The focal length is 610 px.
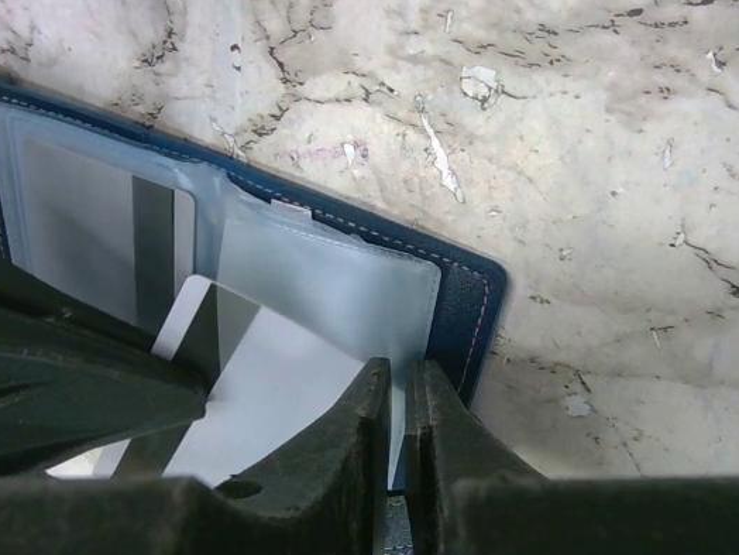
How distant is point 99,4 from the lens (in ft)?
0.54

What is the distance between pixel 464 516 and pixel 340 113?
0.12 m

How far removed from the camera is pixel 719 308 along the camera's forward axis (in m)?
0.11

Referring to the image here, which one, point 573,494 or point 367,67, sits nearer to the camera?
point 573,494

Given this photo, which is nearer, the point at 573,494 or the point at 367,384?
the point at 573,494

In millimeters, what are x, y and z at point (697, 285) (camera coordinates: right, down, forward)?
(63, 2, 111)

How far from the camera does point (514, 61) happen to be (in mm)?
114

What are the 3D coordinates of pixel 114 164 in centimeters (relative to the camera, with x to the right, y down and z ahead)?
(-6.7, -3.0, 17.1)

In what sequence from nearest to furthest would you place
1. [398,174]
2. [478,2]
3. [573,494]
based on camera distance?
[573,494] → [478,2] → [398,174]

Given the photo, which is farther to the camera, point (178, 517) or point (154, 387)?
point (154, 387)

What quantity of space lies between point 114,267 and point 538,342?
0.402ft

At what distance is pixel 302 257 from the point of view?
153 millimetres

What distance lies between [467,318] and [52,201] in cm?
12.7

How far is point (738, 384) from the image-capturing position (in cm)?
11.4

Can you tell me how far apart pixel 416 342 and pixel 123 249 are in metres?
0.09

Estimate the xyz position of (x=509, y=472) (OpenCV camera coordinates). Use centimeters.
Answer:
(1.8, 2.5, 7.7)

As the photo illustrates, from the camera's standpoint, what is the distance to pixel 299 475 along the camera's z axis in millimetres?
78

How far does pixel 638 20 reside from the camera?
0.10 meters

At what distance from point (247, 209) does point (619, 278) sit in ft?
0.30

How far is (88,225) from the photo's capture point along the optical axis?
18.4 cm

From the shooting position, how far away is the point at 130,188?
0.17 meters

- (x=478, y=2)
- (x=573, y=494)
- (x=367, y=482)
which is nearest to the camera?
(x=573, y=494)

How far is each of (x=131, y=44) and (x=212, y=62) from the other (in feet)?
0.09
